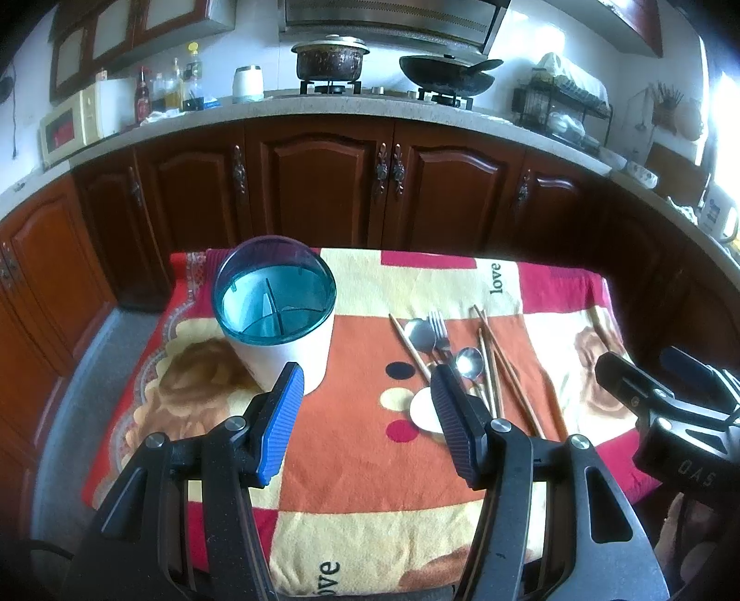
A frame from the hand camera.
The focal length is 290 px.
[request] checking depth order, pixel (283, 177) or pixel (410, 452) nearer the camera?
[reply] pixel (410, 452)
[request] How far from the camera would you say pixel (138, 406) is? (Unit: m) Digits only.
[reply] 0.262
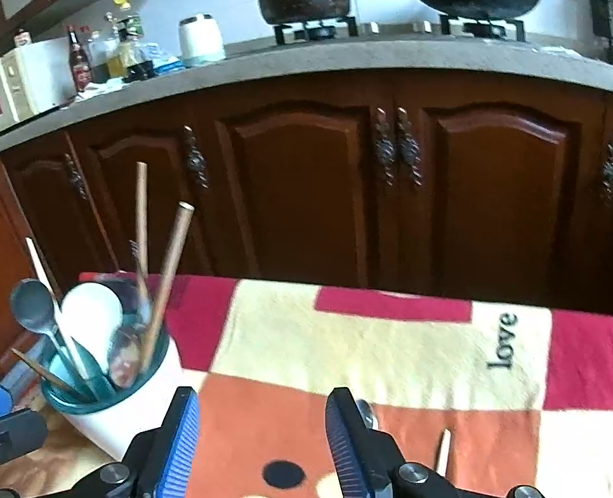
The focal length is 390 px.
[request] checking depth order, pixel (492, 83) or pixel (403, 225) nearer the camera?
[reply] pixel (492, 83)
[request] How far from the camera would you say pixel (507, 169) is? (Unit: m) Digits only.
[reply] 0.638
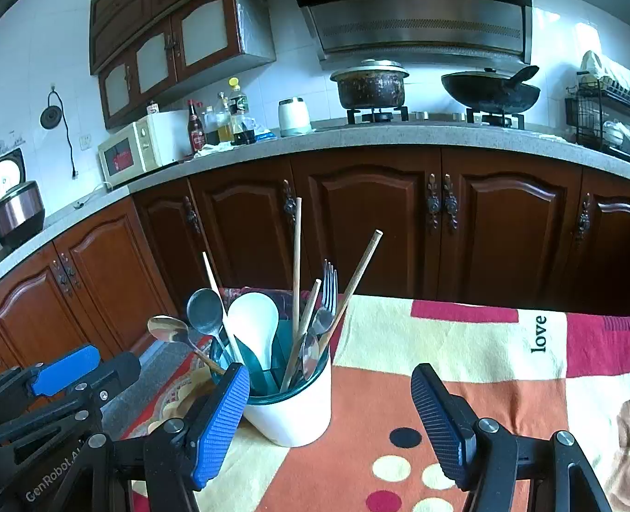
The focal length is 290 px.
[request] checking depth order, pixel (137, 489) or pixel (431, 147) nearer the camera?
[reply] pixel (137, 489)
[request] How far from the camera would you say pixel (172, 407) is? (Unit: m) Digits only.
[reply] 0.343
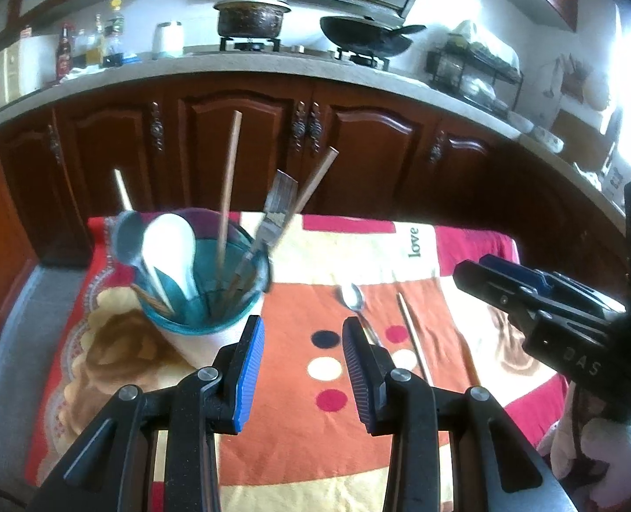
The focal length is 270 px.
[request] checking depth order, pixel (180, 286) or pixel (285, 239) nearer the camera?
[reply] pixel (180, 286)
[request] How far from the camera would you say pixel (305, 491) is? (Unit: m) Digits only.
[reply] 0.189
